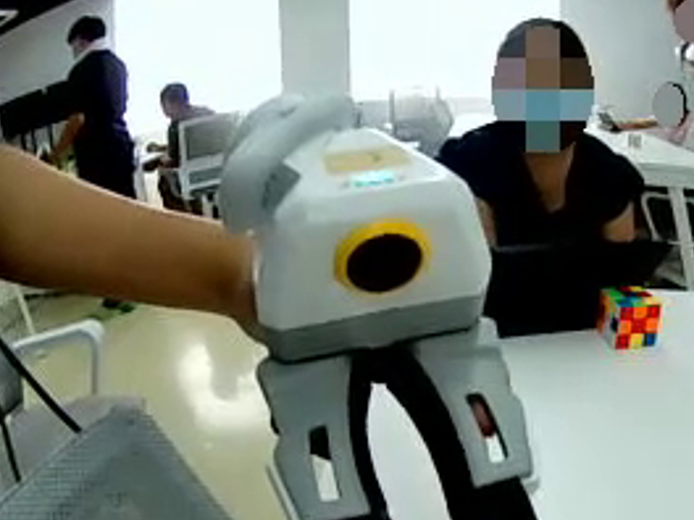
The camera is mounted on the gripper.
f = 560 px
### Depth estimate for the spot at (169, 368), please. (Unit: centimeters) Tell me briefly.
In camera coordinates, the spot at (169, 368) has a depth of 236.5 cm.

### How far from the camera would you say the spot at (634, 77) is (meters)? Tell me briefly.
Relative to the camera, the spot at (634, 77) sits at a depth of 3.994 m.

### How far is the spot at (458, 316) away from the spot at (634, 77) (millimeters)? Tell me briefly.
As the crow flies, the spot at (458, 316) to the spot at (634, 77) is 4696 mm.

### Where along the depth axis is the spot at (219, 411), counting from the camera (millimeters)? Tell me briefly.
The range from the camera to the spot at (219, 411) is 1980 mm.

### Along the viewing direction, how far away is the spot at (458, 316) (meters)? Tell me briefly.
Relative to the camera, the spot at (458, 316) sits at a depth of 0.187 m.

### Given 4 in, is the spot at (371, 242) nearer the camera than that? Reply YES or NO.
NO

